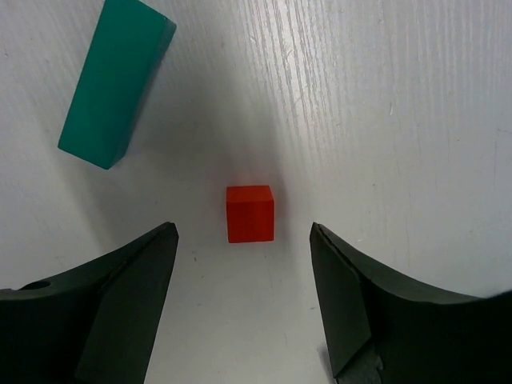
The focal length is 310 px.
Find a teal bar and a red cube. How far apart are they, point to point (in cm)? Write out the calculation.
Teal bar: pixel (132, 38), depth ≈ 13.0 cm
Red cube: pixel (250, 204), depth ≈ 16.5 cm
Gap across the image ≈ 8.6 cm
Depth gap = 16.5 - 13.0 = 3.5 cm
Total distance = √(gap across the image² + depth gap²) = √(8.6² + 3.5²) = 9.3 cm
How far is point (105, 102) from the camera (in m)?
0.139
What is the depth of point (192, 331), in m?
0.225
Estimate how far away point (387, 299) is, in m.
0.066
